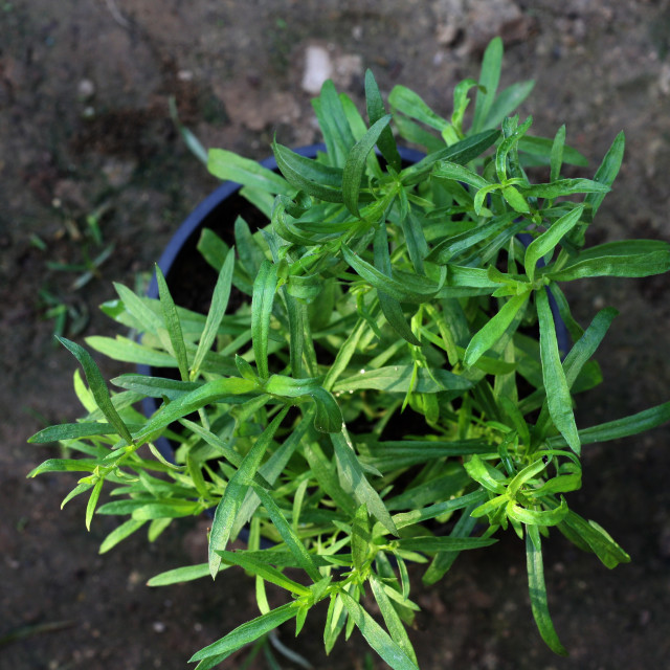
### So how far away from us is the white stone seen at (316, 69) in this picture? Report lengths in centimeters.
62.4 cm

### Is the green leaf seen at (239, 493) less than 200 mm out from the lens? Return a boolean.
false

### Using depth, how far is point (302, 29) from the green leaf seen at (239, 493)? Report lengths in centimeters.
34.9 cm

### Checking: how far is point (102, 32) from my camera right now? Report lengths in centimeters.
62.5 cm

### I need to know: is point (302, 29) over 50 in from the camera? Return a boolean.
false

